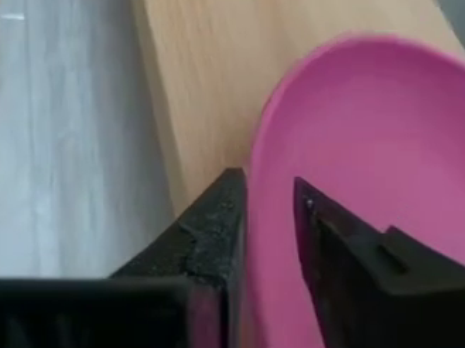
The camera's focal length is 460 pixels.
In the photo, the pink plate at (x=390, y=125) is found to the right of the gripper.
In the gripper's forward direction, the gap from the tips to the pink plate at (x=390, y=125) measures 3.2 in.
